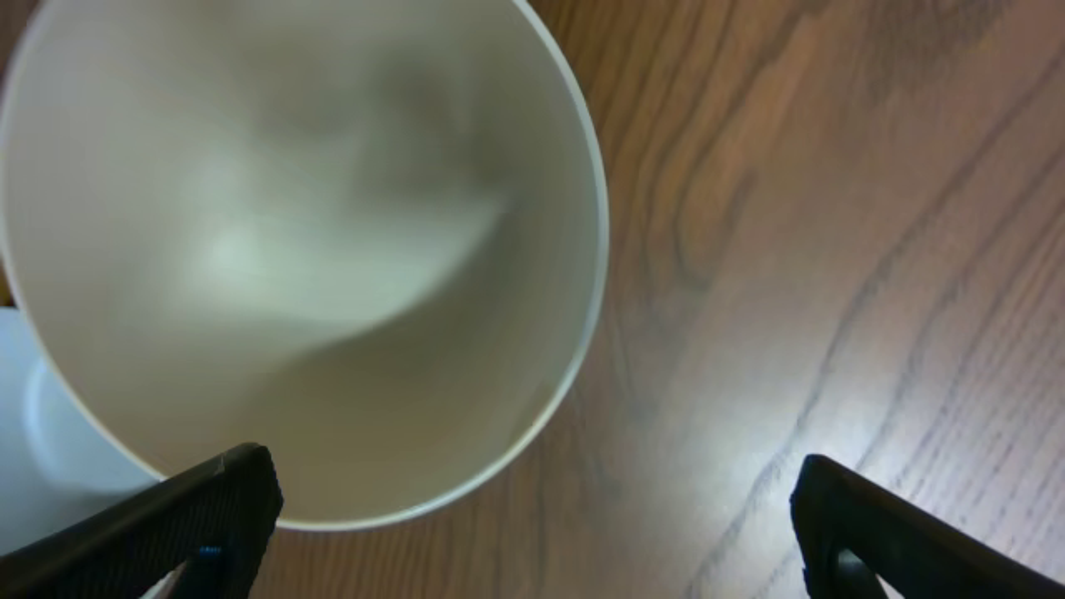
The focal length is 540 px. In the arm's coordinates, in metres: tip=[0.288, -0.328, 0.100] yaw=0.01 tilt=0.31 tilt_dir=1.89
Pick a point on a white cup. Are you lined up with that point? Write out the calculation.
White cup: at (305, 198)
Going straight down, the gripper lands at: (546, 404)
Offset right in the image ≈ -0.097 m
Offset up in the image ≈ 0.057 m
Image right, in the arm's axes = (cos(yaw), sin(yaw)) = (cos(0.01), sin(0.01)) = (1.000, 0.010)
Image up, in the arm's axes = (-sin(yaw), cos(yaw)) = (-0.010, 1.000)
Move = offset right * image right + offset up * image up = -0.097 * (1.000, 0.010) + 0.057 * (-0.010, 1.000) = (-0.098, 0.056) m
Goal = tip + move = (0.288, -0.328) + (-0.098, 0.056) = (0.190, -0.272) m
Distance to move = sqrt((-0.098)^2 + 0.056^2) = 0.113 m
Lined up (within 0.02 m)? 0.113 >= 0.02, so no
